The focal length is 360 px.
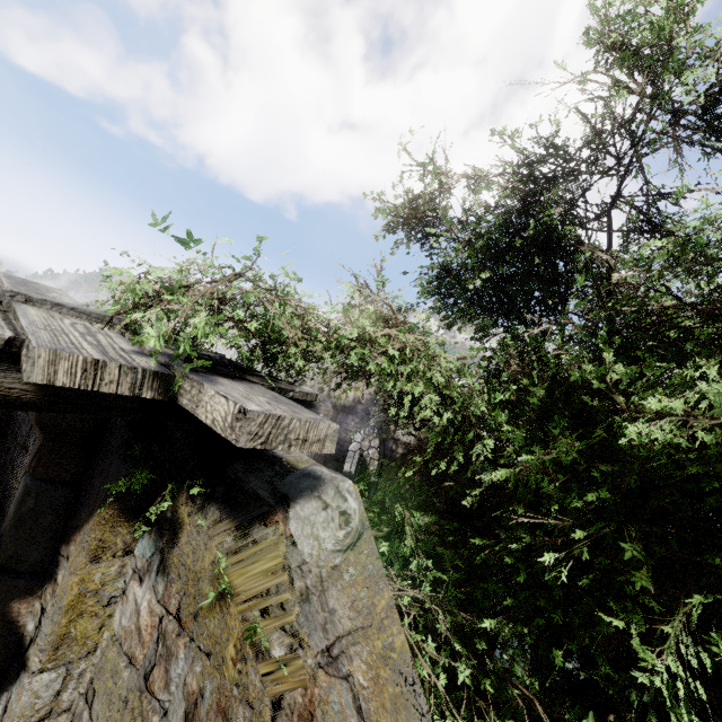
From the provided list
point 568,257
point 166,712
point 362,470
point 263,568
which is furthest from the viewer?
point 362,470

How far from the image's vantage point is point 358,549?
7.25 feet

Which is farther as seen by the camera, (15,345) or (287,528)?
(287,528)

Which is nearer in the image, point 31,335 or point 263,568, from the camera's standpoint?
point 31,335

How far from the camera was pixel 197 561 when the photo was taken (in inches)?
90.5

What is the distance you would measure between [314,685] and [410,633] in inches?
51.4

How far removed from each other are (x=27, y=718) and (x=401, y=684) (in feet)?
8.64

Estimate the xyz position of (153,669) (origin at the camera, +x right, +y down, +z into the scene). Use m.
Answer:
(-1.34, 2.00, 2.34)

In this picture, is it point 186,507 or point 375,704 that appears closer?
point 375,704

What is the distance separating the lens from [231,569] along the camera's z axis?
7.00 feet

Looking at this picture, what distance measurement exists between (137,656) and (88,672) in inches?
23.4

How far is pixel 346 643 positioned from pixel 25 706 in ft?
7.46

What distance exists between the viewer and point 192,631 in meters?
2.24

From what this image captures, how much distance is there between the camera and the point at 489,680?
2.79 meters

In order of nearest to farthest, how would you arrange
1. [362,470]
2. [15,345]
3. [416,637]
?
[15,345] → [416,637] → [362,470]

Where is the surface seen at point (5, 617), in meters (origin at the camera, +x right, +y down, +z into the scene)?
(-2.58, 1.86, 2.61)

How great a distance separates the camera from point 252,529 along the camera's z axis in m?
2.17

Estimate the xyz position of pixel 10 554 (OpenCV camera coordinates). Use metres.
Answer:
(-2.59, 1.43, 2.67)

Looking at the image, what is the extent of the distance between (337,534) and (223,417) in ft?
3.52

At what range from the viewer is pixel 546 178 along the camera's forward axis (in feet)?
15.0

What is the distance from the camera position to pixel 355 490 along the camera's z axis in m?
2.47

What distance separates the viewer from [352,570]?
2236 millimetres

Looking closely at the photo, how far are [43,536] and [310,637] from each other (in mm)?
2315
